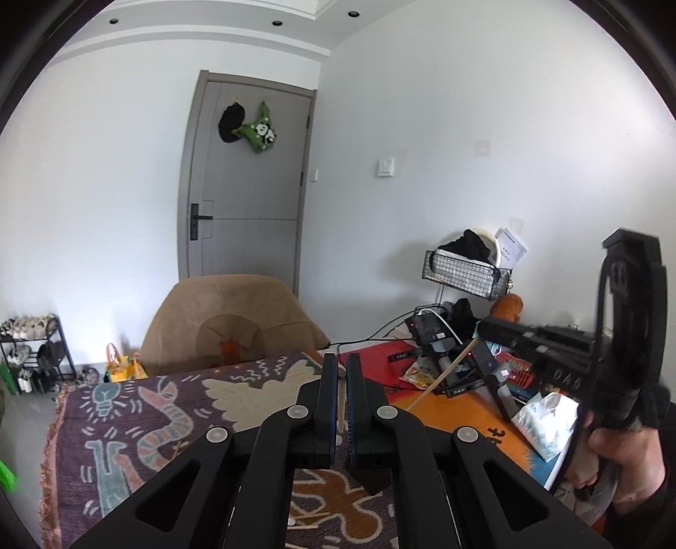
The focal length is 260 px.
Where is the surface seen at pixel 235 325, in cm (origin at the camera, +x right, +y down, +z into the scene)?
(-31.2, 9.6, 73.5)

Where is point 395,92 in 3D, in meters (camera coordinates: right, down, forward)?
(0.268, -0.978, 0.961)

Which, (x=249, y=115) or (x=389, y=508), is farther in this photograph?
(x=249, y=115)

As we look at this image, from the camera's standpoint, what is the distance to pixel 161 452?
0.971 ft

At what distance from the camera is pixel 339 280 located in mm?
1516

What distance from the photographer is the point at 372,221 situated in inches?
48.55

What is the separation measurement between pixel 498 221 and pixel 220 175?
1556mm

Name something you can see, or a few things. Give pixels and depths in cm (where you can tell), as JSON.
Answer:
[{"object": "chopstick", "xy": [340, 401]}, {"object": "tan chair", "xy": [228, 313], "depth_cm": 72.8}, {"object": "patterned cloth", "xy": [127, 427]}]

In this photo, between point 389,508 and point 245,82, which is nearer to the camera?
point 389,508

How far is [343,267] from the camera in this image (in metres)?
1.467

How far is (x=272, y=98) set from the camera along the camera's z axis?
1.390 m

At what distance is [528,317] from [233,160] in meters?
1.763

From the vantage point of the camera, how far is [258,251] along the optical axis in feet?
5.746

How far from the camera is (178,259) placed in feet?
4.714

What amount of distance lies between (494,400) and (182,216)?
1.761 metres

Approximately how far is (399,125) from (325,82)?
0.960 m

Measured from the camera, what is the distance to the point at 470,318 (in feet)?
2.234

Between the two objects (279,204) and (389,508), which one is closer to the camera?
(389,508)
